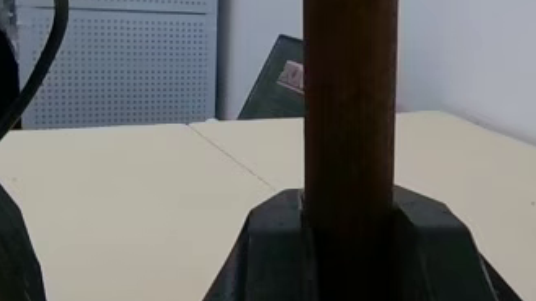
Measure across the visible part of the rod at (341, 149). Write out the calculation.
Real size ~ 1.1 cm
Opposite edges: (305, 149), (393, 149)
Size in the image = 393 - 305 = 88 px
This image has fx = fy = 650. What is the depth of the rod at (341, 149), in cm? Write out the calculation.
Distance from the camera = focal length * real size / size in the image = 650 * 1.1 / 88 = 8.1 cm
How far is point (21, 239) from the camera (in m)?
0.174
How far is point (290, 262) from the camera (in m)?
0.073
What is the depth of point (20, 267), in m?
0.170
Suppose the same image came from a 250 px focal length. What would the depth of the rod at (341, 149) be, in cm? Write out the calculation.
Distance from the camera = focal length * real size / size in the image = 250 * 1.1 / 88 = 3.1 cm
